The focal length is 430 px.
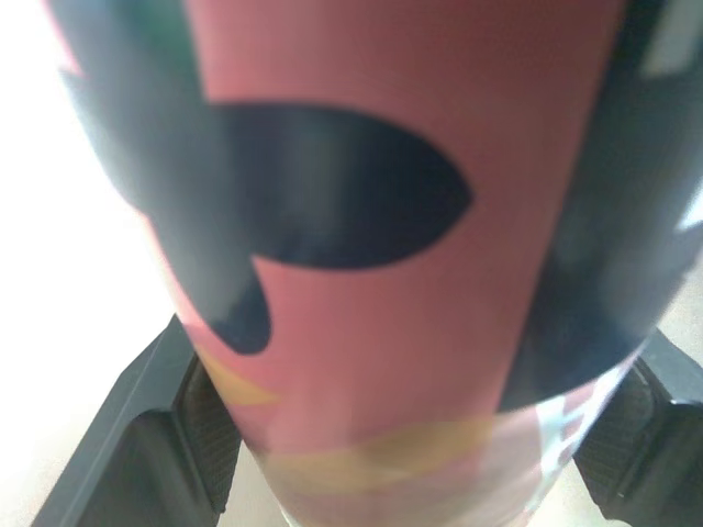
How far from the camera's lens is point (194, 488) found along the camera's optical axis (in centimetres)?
6.3

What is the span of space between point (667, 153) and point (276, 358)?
0.046 meters

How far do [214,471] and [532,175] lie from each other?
0.061 metres

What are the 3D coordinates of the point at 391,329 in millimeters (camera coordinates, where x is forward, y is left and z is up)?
(48, -4, -7)

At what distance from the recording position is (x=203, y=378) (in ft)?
0.208

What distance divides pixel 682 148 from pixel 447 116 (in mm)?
23

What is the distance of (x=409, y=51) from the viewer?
0.106 ft

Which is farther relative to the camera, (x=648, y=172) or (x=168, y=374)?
(x=168, y=374)

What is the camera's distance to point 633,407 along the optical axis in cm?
6.1

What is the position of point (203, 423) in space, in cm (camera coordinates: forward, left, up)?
(6.3, 2.2, -2.3)

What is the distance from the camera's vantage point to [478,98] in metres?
0.034

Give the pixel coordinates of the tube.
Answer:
(406, 243)

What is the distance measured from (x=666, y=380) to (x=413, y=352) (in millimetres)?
37

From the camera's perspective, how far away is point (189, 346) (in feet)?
0.215

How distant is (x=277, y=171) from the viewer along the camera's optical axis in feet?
0.128

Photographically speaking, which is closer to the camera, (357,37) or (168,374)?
(357,37)

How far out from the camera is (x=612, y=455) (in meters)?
0.064
